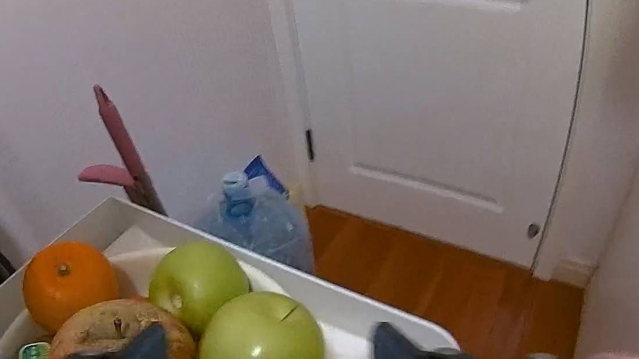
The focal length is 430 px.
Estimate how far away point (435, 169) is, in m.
1.14
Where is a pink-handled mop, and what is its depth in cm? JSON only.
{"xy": [133, 178], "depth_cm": 49.8}
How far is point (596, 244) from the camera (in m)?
0.93
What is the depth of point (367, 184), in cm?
133.5
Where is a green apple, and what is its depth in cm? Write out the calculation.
Position in the image: (262, 345)
Edge pixels: (199, 356), (324, 356)
Size in pixels = 324 - 199 = 125 px
Physical size: about 5.2 cm
Distance from the camera = focal length * physical size / size in pixels = 430 * 5.2 / 125 = 17.9 cm
